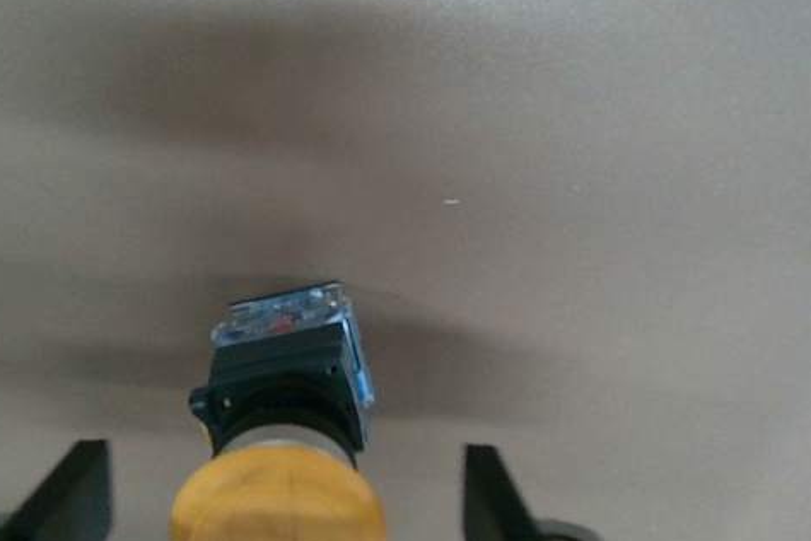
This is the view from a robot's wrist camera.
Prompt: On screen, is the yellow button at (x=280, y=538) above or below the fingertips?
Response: The yellow button at (x=280, y=538) appears below the fingertips in the image.

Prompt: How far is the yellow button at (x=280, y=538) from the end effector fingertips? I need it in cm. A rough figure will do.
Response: 5 cm from the fingertips.

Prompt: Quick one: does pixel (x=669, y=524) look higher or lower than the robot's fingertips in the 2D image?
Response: Pixel (x=669, y=524) is lower in the 2D image.

